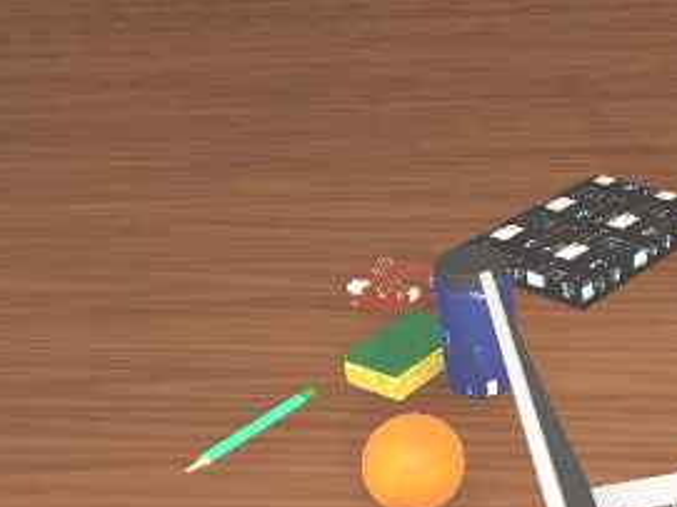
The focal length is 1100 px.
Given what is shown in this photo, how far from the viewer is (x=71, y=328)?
1.26m

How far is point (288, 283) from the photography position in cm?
127.5

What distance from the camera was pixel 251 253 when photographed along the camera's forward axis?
1366mm

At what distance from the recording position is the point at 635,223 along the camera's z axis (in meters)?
1.22

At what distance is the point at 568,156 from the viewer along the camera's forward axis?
151.4 centimetres

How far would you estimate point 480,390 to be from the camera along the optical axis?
0.98 m
